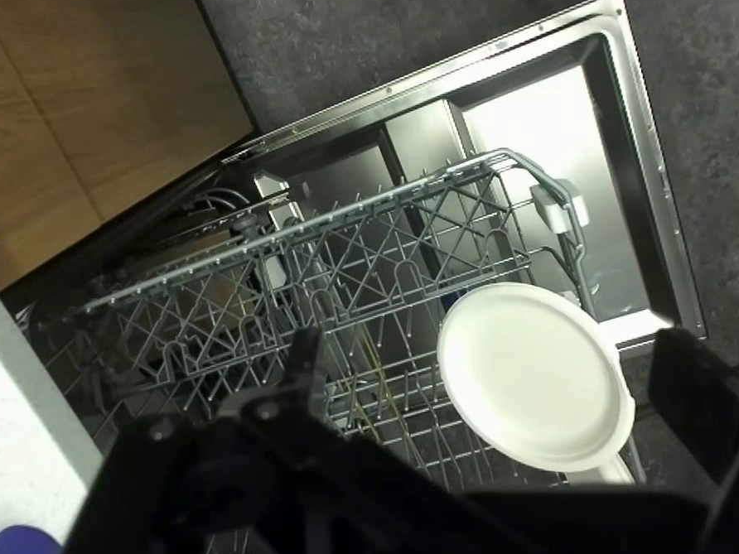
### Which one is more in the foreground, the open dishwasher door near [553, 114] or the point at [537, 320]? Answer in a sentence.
The point at [537, 320] is the nearer one.

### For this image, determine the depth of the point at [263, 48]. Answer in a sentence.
The camera is 1148 millimeters from the point at [263, 48].

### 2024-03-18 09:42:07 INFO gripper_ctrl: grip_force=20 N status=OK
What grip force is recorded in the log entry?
The recorded grip force is 20 N.

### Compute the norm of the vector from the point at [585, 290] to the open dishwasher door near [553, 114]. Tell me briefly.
About 525 millimeters, straight-line.

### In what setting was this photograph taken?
It appears to be a kitchen, with an open dishwasher above a dark grey floor.

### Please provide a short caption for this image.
White plate above an open dishwasher rack

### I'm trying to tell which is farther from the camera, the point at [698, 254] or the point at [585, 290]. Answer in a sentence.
I'd go with the point at [698, 254].

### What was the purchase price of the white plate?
The photo cannot show that.

